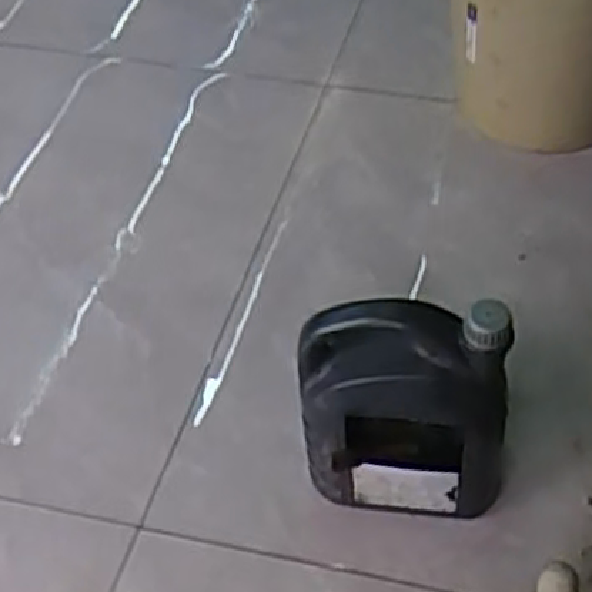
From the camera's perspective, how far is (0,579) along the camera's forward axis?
1.126 meters

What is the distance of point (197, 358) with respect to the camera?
4.285ft

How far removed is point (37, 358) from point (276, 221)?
38.2 cm

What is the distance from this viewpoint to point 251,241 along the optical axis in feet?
4.724

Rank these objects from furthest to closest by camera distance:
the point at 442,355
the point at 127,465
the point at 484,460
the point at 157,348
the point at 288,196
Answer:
the point at 288,196 → the point at 157,348 → the point at 127,465 → the point at 484,460 → the point at 442,355

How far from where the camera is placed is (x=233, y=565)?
3.651ft

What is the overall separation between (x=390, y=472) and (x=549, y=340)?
39.4 centimetres

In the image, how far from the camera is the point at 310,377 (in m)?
1.007

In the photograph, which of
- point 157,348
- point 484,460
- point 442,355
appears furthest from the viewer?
point 157,348

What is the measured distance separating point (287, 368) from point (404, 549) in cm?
29.1

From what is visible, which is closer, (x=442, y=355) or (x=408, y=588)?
(x=442, y=355)

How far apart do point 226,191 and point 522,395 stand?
0.554 meters

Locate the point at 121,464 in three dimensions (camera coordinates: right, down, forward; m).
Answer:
(-0.203, 0.197, 1.196)

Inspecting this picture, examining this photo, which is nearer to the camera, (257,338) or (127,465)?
(127,465)

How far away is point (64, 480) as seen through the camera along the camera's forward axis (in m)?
1.195

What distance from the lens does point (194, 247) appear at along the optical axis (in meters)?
1.461

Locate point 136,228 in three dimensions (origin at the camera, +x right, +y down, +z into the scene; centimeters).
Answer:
(-22.9, -9.7, 147.5)

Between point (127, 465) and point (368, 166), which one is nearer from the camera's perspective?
point (127, 465)

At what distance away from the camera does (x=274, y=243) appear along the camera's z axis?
4.759 ft

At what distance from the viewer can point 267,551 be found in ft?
3.671

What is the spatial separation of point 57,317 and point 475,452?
0.624 metres

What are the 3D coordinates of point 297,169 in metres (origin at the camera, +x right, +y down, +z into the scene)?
(0.003, -0.191, 1.526)

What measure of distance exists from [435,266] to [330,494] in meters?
0.434
